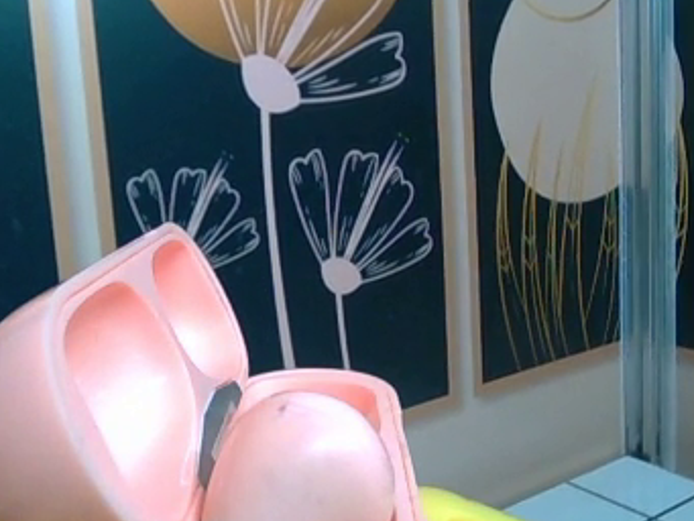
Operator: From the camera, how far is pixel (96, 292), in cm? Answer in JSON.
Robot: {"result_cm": 7.4}
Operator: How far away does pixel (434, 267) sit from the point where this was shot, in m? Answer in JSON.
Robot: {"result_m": 0.744}
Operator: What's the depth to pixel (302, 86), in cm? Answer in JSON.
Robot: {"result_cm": 64.1}
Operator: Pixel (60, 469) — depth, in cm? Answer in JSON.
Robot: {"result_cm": 5.9}
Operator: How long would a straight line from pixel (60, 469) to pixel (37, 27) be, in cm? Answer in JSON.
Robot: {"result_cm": 52.4}
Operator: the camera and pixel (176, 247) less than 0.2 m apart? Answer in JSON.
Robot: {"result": true}
